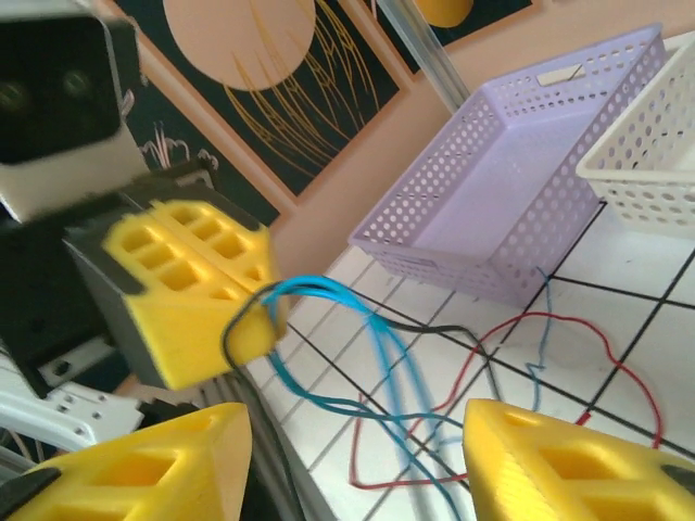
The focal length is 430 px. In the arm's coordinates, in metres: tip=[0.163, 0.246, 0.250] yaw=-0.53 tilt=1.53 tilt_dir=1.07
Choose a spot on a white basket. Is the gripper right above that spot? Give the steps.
White basket: at (655, 129)
Spot straight below the gripper: below the image
Error right in the image ≈ 0.211 m
Error up in the image ≈ 0.329 m
Image right, in the arm's axes = (cos(yaw), sin(yaw)) = (cos(-0.53), sin(-0.53)) = (0.863, -0.506)
Image up, in the arm's axes = (-sin(yaw), cos(yaw)) = (0.506, 0.863)
Move = error right × image right + error up × image up = 0.211 × (0.863, -0.506) + 0.329 × (0.506, 0.863) = (0.349, 0.177) m
Goal = tip + move = (0.163, 0.246) + (0.349, 0.177) = (0.512, 0.423) m
Distance to move = √(0.349² + 0.177²) = 0.391 m
Lined up (within 0.02 m)? 0.391 ≥ 0.02, so no
